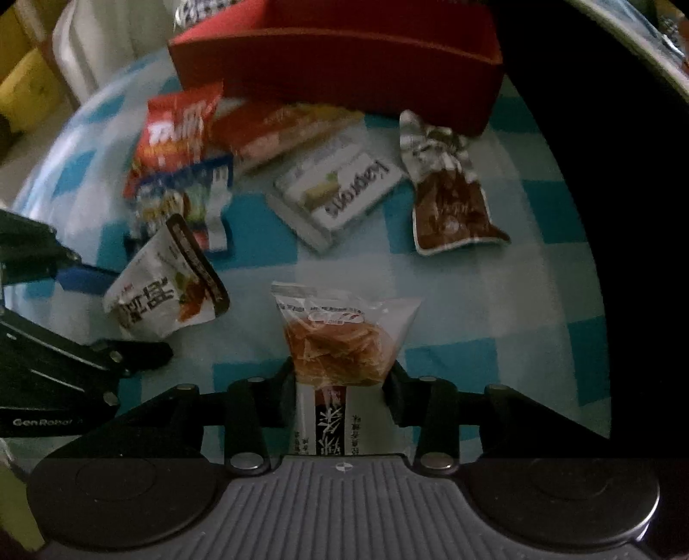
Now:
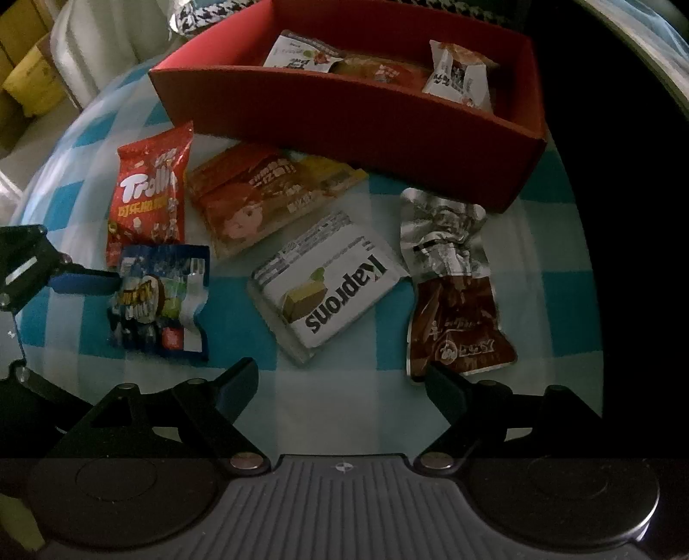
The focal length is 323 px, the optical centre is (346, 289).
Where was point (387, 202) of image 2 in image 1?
[382, 131]
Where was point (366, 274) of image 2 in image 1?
[373, 173]
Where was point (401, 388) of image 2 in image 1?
[414, 264]
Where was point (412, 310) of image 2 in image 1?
[414, 204]
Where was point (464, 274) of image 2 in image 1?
[456, 169]
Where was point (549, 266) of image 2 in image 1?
[526, 176]
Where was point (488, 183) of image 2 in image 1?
[463, 108]
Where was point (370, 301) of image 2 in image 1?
[379, 193]
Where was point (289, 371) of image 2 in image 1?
[310, 260]
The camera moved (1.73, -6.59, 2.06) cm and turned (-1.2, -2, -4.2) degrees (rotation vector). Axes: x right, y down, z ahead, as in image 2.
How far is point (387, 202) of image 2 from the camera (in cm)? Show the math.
Same point in image 1: (382, 131)
Lens distortion: too large to triangulate
Estimated depth ≈ 19.8 cm
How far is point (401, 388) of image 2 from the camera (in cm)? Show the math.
Same point in image 1: (414, 264)
Lens distortion: small
With the camera's turn undone = (414, 264) rotated by (1.2, 2, 4.2) degrees = (428, 262)
Disparity in y = 262 - 388 = -126 px
Pixels from centre = 262 - 289 = -27 px
Depth = (focal length × move down - pixels from centre × move ahead) / disparity = (323 × (-6.59) - (-27) × 2.06) / (-126) = (-2128.57 - (-55.62)) / (-126) = -2072.95 / (-126) = 16.5 cm
